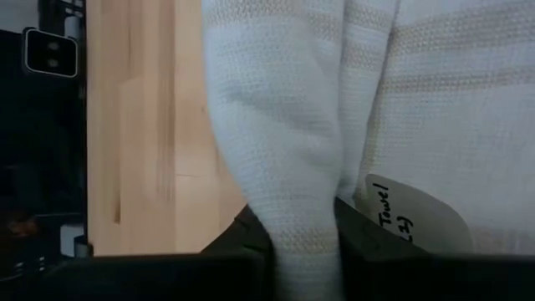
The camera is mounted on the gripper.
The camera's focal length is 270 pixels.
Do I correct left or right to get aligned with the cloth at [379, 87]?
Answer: right
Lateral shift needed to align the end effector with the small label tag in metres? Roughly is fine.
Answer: 0.04 meters right
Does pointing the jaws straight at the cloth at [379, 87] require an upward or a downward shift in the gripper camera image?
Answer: up
